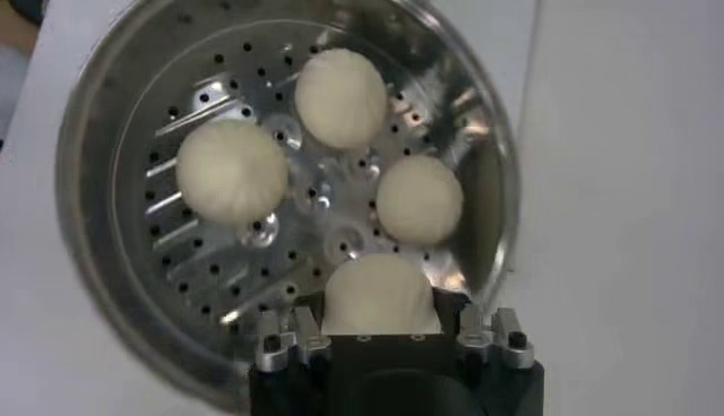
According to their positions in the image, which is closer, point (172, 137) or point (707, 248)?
point (172, 137)

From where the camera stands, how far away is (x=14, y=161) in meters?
0.362

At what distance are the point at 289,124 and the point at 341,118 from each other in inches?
2.14

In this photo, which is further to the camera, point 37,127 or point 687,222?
point 687,222

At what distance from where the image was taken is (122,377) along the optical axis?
379 millimetres

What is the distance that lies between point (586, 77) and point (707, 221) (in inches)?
12.83

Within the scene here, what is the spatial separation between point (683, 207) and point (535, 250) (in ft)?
0.985

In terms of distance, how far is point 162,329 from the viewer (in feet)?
0.802

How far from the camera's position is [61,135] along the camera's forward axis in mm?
188

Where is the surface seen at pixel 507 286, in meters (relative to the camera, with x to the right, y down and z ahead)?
(0.185, 0.093, 0.482)

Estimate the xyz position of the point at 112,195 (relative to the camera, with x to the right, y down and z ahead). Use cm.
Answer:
(-17.1, -1.3, 25.0)

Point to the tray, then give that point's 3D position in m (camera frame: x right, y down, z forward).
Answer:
(191,260), at (-0.125, 0.033, 0.267)

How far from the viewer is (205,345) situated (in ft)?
0.855

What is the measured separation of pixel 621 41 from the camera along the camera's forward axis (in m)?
0.559

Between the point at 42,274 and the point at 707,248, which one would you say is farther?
the point at 707,248

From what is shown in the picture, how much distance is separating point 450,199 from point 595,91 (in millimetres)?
400

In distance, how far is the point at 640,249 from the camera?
1.832 ft

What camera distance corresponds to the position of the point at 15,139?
364 mm
